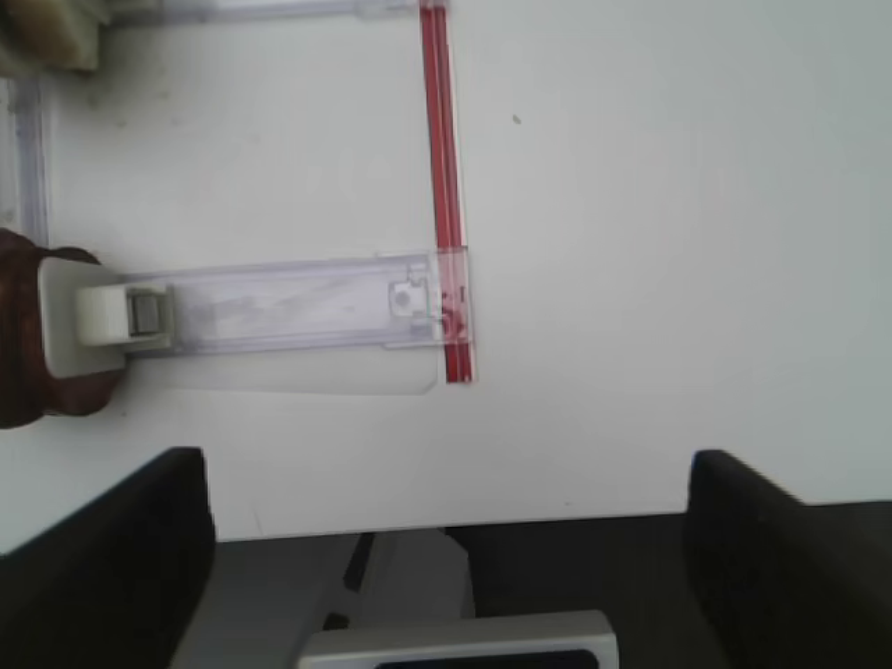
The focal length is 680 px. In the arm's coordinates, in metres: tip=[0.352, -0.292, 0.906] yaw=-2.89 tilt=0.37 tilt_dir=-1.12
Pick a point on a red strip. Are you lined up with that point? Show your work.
Red strip: at (435, 41)
Going straight down, the gripper lands at: (473, 391)
Error right in the picture ~ -0.018 m
Error up in the picture ~ 0.140 m
Picture right, in the arm's axes = (cos(yaw), sin(yaw)) = (cos(-2.89), sin(-2.89)) = (-0.969, -0.249)
Picture up, in the arm's axes = (-sin(yaw), cos(yaw)) = (0.249, -0.969)
Move = error right * picture right + error up * picture up = -0.018 * (-0.969, -0.249) + 0.140 * (0.249, -0.969) = (0.052, -0.131) m
Target = tip + move = (0.352, -0.292) + (0.052, -0.131) = (0.404, -0.423) m
Length of the move = sqrt(0.052**2 + (-0.131)**2) = 0.141 m
Lined up (within 0.02 m)? 0.141 >= 0.02, so no
